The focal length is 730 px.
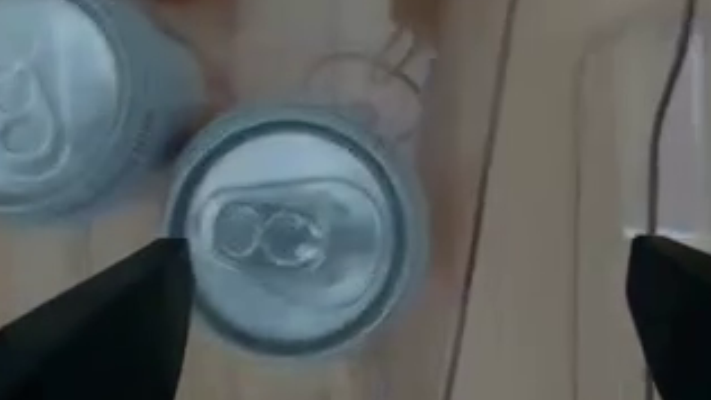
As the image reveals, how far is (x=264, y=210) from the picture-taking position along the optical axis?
0.523 feet

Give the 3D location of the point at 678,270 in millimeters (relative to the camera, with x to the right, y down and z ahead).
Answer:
(41, 9, 94)

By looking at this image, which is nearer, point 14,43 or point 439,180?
point 14,43

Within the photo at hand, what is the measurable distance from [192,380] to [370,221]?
0.158 m

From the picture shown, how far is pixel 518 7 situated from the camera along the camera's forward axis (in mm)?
281

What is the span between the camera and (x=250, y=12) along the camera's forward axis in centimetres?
27.8

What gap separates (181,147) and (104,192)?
0.025m

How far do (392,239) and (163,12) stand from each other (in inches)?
6.48

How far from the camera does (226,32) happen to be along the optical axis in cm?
27.8

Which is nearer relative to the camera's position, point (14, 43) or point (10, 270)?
point (14, 43)

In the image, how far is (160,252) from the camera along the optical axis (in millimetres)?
100

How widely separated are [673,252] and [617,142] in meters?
0.198

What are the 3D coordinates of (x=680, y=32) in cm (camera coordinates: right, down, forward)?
(12.7, -6.6, 28.4)

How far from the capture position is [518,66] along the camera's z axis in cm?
28.3

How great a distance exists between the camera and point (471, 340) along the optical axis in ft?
0.954

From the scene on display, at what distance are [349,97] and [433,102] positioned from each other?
32 mm

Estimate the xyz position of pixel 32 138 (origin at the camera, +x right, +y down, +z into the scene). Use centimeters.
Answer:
(-6.9, -1.3, 15.3)

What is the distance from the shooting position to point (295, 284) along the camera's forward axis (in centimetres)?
15.9

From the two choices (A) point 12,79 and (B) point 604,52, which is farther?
(B) point 604,52

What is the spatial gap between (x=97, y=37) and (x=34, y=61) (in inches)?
0.56

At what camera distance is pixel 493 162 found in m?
0.285
